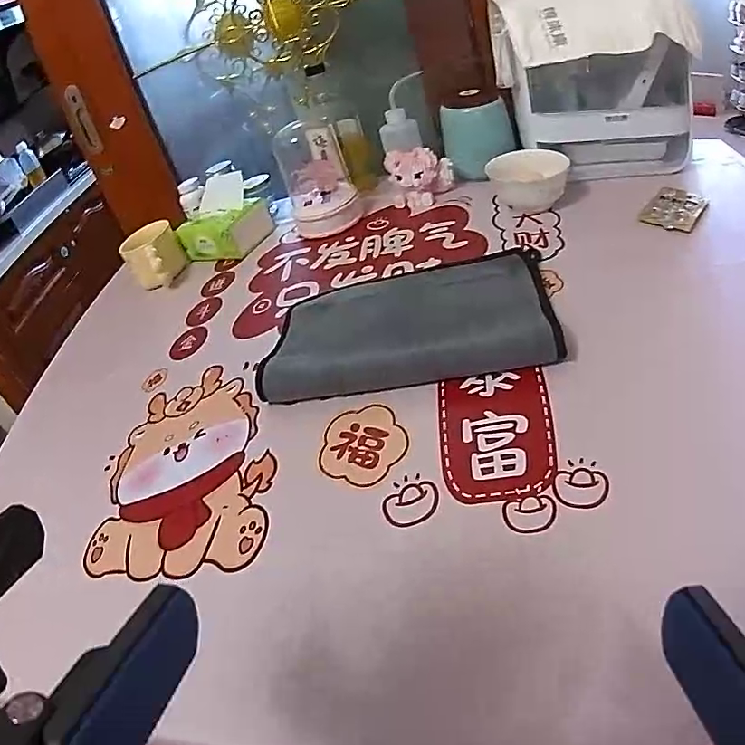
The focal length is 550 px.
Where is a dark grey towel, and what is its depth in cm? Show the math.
Location: (474, 317)
Edge pixels: (275, 347), (550, 304)
Size in pixels = √((550 - 275)² + (347 - 304)²) = 278 px
Actual size ≈ 29.3 cm
Depth = focal length · actual size / size in pixels = 550 · 29.3 / 278 = 58.0 cm
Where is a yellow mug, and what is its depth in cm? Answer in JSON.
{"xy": [153, 252], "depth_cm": 73.6}
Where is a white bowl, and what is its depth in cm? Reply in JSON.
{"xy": [530, 178], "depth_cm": 69.4}
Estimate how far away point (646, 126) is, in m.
0.65
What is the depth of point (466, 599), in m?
0.37
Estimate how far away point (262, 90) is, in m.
0.82
